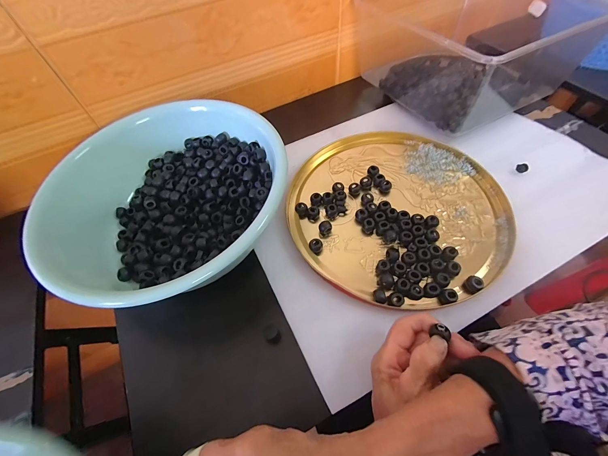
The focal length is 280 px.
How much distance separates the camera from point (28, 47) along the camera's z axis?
13.41 inches

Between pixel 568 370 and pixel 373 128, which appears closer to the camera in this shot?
pixel 568 370

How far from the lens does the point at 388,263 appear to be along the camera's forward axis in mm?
332

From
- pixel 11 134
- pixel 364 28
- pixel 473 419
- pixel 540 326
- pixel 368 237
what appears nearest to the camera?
pixel 473 419

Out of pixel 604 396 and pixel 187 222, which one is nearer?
pixel 604 396

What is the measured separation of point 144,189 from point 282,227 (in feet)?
0.72

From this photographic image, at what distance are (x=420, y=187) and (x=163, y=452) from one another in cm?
44.2

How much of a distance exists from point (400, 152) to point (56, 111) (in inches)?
20.66

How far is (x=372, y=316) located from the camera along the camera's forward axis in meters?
0.30

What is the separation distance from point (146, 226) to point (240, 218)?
0.416 ft

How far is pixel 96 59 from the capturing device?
384mm

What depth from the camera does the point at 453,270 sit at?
1.048 ft

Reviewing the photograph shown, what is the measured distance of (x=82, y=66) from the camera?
0.38m

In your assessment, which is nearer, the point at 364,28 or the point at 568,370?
the point at 568,370

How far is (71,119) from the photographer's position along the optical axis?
1.381 ft

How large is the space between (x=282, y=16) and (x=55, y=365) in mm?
663

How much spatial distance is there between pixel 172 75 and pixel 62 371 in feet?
1.64

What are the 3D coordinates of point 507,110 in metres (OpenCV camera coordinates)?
(0.368, -0.213, 0.499)

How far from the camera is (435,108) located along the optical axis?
0.44 metres

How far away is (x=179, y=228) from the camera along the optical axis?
355 millimetres

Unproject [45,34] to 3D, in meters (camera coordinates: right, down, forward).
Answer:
(-0.320, -0.239, 0.340)

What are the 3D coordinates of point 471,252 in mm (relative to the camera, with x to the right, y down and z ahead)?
(209, 30, 344)

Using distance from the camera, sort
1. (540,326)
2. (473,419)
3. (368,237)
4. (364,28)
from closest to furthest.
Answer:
(473,419)
(540,326)
(368,237)
(364,28)
